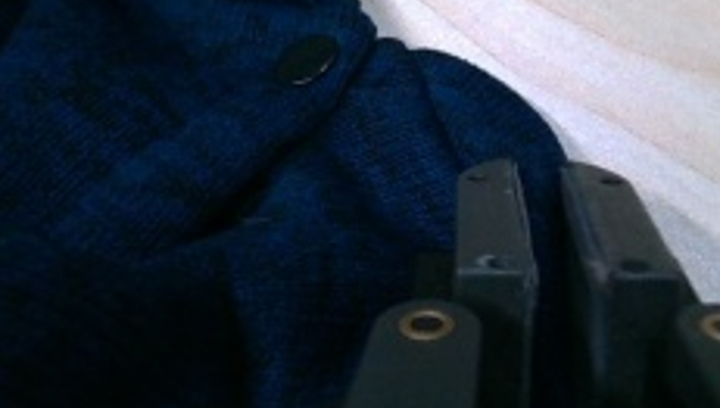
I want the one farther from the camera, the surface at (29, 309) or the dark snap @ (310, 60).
It would be the dark snap @ (310, 60).
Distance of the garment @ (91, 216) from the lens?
Its depth is about 9.8 cm.
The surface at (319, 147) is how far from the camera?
I'd say 10.9 cm.
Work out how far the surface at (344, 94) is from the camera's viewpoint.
11.3 cm or so.
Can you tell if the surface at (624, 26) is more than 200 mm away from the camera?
no
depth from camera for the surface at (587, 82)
Roughly 12.3 cm from the viewpoint.
